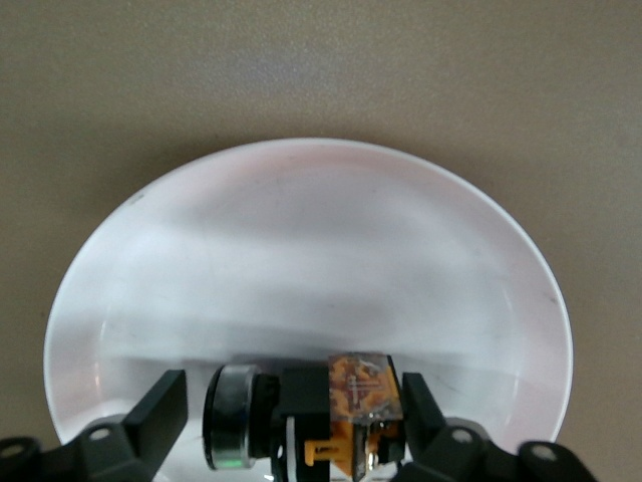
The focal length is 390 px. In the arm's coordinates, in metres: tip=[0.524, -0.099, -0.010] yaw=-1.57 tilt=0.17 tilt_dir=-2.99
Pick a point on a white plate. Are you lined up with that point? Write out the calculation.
White plate: pixel (293, 248)
Where the gripper would land: (297, 384)
Error right in the picture ≈ 0.000 m
Error up in the picture ≈ 0.062 m
Picture right, in the arm's axes = (cos(yaw), sin(yaw)) = (cos(-1.57), sin(-1.57)) = (0.001, -1.000)
Picture up, in the arm's axes = (-sin(yaw), cos(yaw)) = (1.000, 0.001)
Move = error right × picture right + error up × picture up = 0.000 × (0.001, -1.000) + 0.062 × (1.000, 0.001) = (0.062, 0.000) m
Target = tip + move = (0.524, -0.099) + (0.062, 0.000) = (0.586, -0.099) m
Length of the move = √(0.062² + 0.000²) = 0.062 m
Lined up (within 0.02 m)? 0.062 ≥ 0.02, so no
